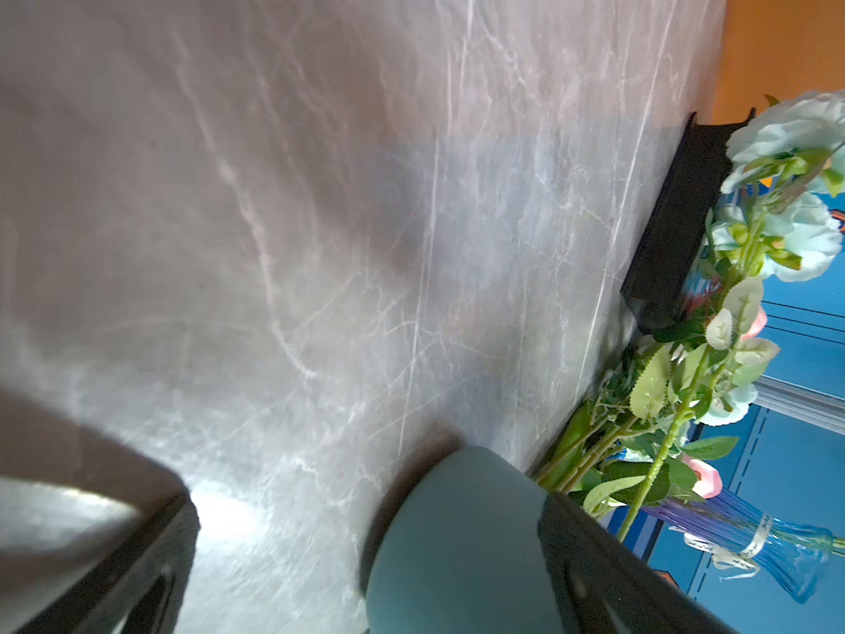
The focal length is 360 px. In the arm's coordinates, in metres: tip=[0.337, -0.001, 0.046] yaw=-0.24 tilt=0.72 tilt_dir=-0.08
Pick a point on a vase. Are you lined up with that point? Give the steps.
Vase: pixel (452, 549)
Spot straight below the gripper: (307, 444)
Offset right in the picture ≈ 0.043 m
Offset up in the picture ≈ -0.051 m
Picture right, in the arm's axes = (cos(yaw), sin(yaw)) = (cos(-0.24), sin(-0.24)) = (0.971, -0.238)
Picture up, in the arm's axes = (-sin(yaw), cos(yaw)) = (0.238, 0.971)
Move = offset right × picture right + offset up × picture up = 0.043 × (0.971, -0.238) + (-0.051) × (0.238, 0.971) = (0.030, -0.060) m
New position = tip + move = (0.337, -0.001) + (0.030, -0.060) = (0.367, -0.061) m
Distance to move = √(0.030² + (-0.060)²) = 0.067 m
Lined up (within 0.02 m)? 0.067 ≥ 0.02, so no
